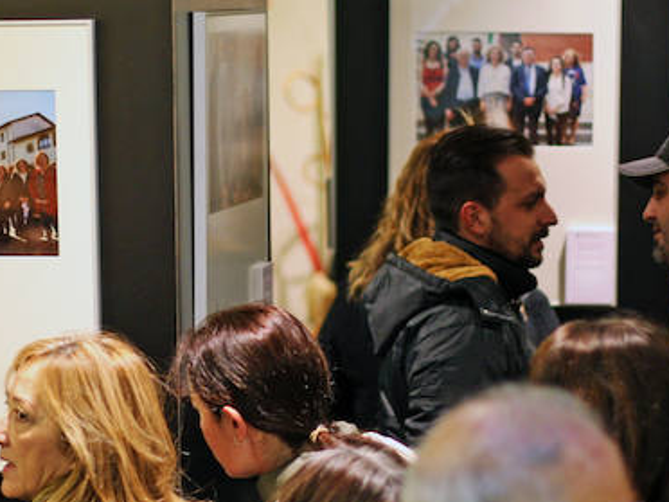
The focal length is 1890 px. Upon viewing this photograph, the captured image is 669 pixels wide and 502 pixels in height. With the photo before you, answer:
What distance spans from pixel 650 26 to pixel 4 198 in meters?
3.27

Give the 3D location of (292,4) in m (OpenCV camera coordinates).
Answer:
(-0.22, -1.25, 9.69)

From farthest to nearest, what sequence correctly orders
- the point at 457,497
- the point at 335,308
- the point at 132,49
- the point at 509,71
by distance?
the point at 509,71 > the point at 335,308 > the point at 132,49 > the point at 457,497

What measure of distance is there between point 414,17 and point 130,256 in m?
2.83

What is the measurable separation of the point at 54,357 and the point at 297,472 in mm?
882

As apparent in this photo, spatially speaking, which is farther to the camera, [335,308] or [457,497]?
[335,308]

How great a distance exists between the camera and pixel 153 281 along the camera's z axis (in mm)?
4159

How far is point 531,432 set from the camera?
1.65 metres

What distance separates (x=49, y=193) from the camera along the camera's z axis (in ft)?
13.5

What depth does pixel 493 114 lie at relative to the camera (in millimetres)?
6787

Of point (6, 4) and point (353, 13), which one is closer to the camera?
point (6, 4)

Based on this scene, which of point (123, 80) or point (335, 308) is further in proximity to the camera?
point (335, 308)

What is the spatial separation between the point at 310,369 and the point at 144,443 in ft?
1.14

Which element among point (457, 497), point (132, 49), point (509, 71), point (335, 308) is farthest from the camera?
point (509, 71)

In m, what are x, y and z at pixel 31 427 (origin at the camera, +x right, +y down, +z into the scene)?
(-0.51, 0.30, 3.15)

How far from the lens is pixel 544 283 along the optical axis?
22.5 feet

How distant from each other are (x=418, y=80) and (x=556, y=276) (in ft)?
2.80

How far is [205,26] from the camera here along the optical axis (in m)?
4.40

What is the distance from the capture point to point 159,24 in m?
4.11

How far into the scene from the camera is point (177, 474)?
10.9 ft

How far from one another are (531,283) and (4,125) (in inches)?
61.4

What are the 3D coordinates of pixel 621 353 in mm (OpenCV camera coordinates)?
(399, 144, 2692)

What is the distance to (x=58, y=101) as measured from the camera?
4.12m
